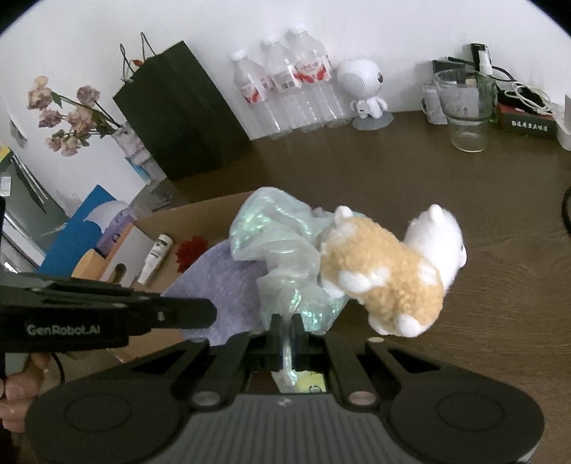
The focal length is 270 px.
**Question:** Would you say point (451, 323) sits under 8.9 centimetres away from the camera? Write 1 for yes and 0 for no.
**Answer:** 0

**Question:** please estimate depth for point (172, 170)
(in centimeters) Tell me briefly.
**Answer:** Looks like 68.0 centimetres.

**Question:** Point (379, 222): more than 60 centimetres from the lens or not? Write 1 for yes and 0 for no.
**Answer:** 0

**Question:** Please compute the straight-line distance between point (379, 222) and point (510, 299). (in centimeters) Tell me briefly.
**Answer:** Estimated: 16.7 centimetres.

